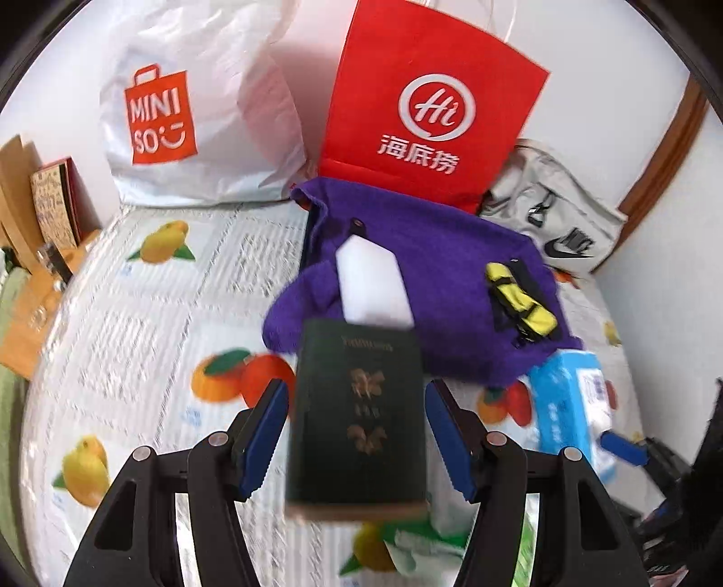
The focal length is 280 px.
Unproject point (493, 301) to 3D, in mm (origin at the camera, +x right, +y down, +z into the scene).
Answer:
(157, -14, 293)

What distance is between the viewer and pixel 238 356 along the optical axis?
0.20 meters

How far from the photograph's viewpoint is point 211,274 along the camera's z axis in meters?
0.23

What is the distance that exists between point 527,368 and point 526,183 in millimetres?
274

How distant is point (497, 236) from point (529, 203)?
0.264ft

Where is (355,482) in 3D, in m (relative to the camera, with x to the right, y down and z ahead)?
(-0.001, 0.086, 0.123)

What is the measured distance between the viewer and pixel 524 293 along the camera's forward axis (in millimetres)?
321

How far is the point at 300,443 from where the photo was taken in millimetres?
129

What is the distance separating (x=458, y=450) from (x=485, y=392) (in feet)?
0.63

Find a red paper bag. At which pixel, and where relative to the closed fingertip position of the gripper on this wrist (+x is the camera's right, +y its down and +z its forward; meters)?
[429, 109], offset (0.079, -0.258, 0.105)

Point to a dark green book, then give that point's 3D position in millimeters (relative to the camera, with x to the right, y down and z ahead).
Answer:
[357,420], at (0, 57, 141)

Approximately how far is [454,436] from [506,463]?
2.1 centimetres

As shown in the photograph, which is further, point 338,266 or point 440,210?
point 440,210

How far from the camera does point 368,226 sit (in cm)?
31.6

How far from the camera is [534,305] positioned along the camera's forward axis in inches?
11.63

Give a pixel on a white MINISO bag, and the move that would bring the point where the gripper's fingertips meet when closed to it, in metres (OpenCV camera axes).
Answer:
(190, 104), offset (-0.138, -0.207, 0.018)

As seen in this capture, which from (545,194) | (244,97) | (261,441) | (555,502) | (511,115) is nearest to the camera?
(555,502)

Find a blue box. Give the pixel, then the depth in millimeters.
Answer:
(574,407), 191 millimeters

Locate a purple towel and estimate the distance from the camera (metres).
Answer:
(443, 253), 0.331 metres

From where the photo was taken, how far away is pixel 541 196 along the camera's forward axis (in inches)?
12.78

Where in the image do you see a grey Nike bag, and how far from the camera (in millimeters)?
(556, 217), 332 millimeters

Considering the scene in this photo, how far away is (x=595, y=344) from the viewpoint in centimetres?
34.5

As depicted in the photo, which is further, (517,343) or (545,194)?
(545,194)
